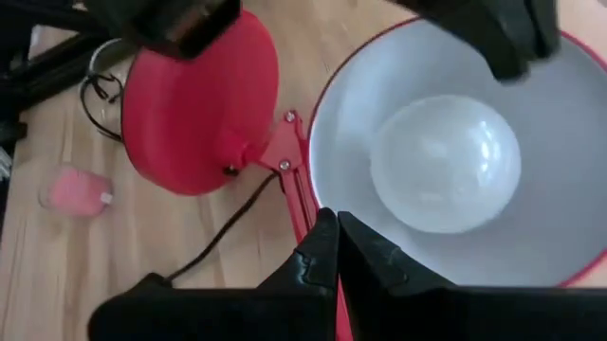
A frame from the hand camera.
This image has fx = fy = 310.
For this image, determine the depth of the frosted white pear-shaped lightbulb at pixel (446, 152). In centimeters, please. ~12.8 cm
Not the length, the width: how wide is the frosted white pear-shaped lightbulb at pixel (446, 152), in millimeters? ~61 mm
